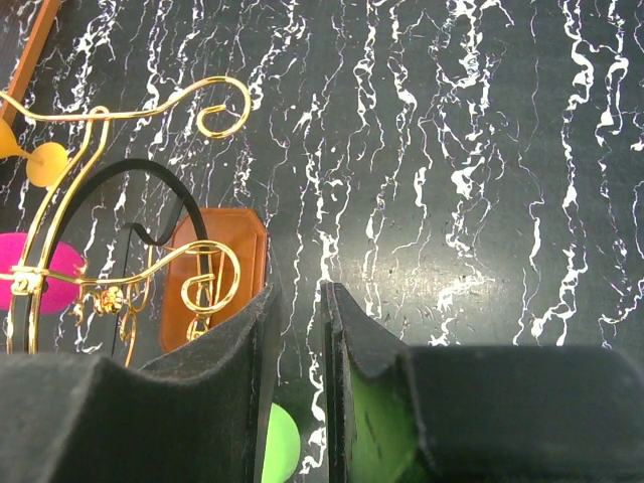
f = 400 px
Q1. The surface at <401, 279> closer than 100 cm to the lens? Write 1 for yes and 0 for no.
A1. 1

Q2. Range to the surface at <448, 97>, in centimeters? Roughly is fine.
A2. 52 cm

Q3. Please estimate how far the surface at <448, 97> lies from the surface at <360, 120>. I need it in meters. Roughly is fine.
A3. 0.12 m

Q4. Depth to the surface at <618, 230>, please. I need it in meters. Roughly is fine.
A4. 0.45 m

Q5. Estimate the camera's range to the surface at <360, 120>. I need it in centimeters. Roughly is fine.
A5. 54 cm

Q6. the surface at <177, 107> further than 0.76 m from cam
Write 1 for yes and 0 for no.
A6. 0

